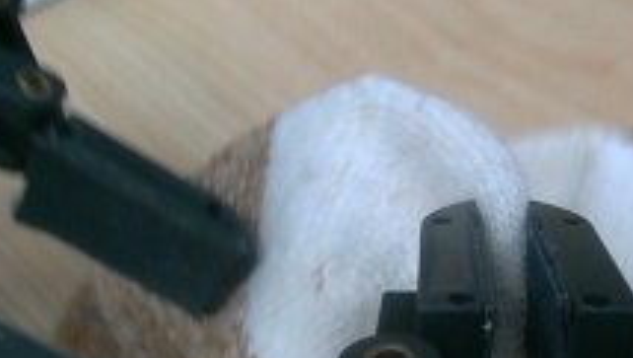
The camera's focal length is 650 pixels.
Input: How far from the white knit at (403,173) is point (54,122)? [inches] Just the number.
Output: 2.4
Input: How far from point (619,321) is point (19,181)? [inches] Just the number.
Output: 9.2
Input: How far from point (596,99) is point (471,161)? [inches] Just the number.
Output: 6.2
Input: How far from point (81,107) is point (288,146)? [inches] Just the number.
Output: 7.2
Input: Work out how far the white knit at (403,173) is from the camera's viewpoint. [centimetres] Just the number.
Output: 10.0
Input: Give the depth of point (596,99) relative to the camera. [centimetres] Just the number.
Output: 22.9
